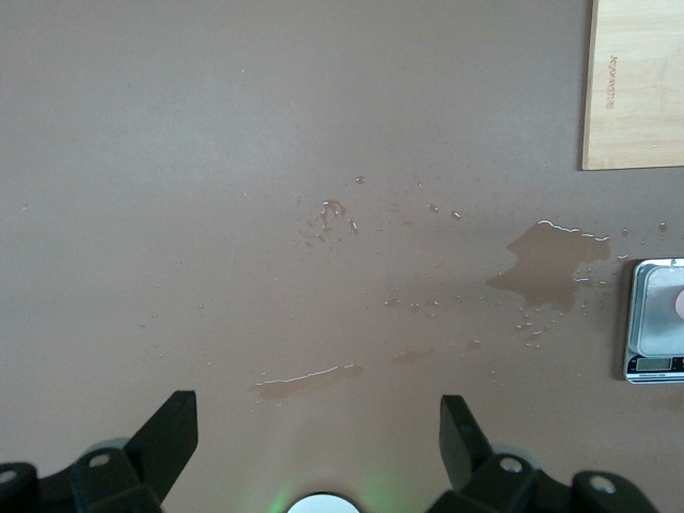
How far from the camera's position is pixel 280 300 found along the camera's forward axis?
0.66 meters

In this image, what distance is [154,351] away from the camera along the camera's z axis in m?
0.68

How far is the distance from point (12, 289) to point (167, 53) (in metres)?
0.45

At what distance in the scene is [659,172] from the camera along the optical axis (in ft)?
2.01

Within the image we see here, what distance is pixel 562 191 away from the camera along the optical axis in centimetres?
61.9

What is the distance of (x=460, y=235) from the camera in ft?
2.08

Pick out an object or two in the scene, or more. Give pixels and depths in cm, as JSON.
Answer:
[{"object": "table", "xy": [319, 429], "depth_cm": 70.6}]

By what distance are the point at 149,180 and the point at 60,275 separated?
217 mm

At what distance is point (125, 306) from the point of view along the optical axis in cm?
66.4

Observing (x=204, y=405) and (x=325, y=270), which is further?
(x=204, y=405)

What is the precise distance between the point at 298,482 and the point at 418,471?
0.21 meters

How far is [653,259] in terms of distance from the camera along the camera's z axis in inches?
25.13

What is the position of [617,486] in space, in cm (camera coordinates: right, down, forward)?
(6.2, 5.1, 9.3)

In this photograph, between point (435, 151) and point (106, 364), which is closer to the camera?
point (435, 151)

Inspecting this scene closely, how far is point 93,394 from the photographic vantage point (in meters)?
0.70

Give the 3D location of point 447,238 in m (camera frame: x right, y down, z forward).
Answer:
(0.156, -0.034, 0.636)

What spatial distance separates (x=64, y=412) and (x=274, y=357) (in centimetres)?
37.9
